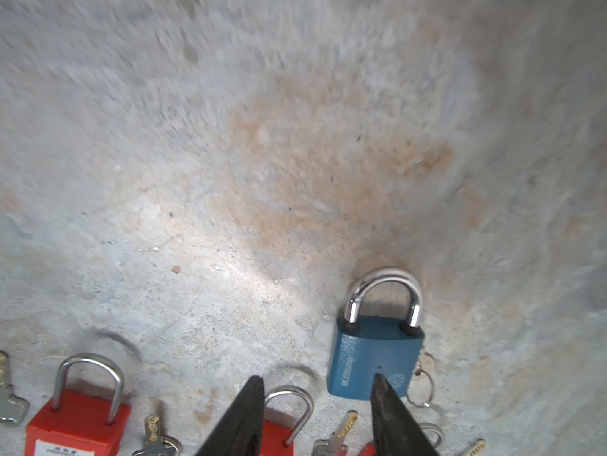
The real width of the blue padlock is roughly 0.043 metres.
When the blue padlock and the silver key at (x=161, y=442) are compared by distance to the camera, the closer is the blue padlock.
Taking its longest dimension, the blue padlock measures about 0.066 metres.
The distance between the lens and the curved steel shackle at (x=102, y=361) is 0.123 metres.
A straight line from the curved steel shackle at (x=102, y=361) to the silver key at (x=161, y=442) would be 0.071 metres long.
